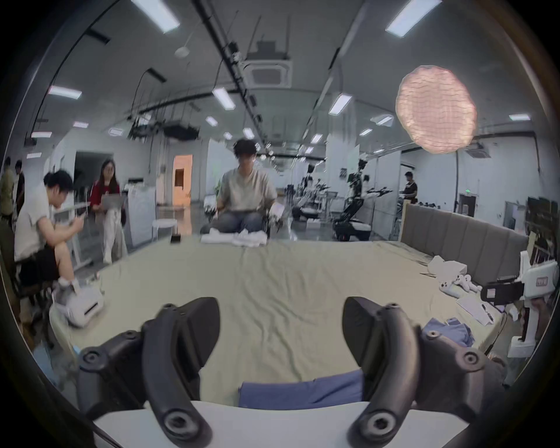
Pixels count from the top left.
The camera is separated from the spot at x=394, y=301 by 498 millimeters.
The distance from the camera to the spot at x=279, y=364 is 287 millimeters.
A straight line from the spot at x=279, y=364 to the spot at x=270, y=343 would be 69 millimeters long.
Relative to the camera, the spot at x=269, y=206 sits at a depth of 1574 millimeters.
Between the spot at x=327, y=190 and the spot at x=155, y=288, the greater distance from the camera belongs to the spot at x=327, y=190.
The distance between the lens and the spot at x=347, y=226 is 2743 millimeters.
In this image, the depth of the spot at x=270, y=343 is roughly 350 millimeters.
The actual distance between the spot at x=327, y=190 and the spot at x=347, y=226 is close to 1923 millimeters.
